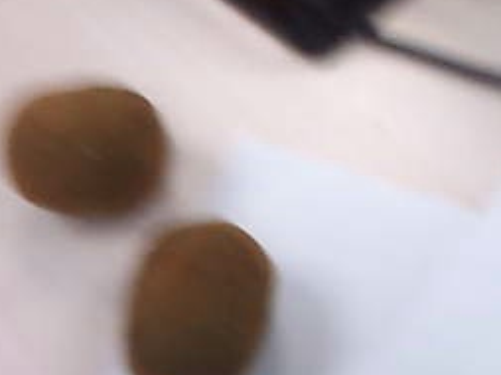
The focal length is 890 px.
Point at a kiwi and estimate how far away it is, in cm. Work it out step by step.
Location: (200, 302)
Opposite edges: (130, 300), (267, 320)
Apparent size = √((267 − 130)² + (320 − 300)²) = 138 px
Physical size ≈ 5.2 cm
Distance from the camera = focal length × physical size / apparent size = 890 × 5.2 / 138 = 33.5 cm
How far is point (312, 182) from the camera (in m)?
0.424
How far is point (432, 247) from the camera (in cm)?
40.3
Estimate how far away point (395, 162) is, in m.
0.429
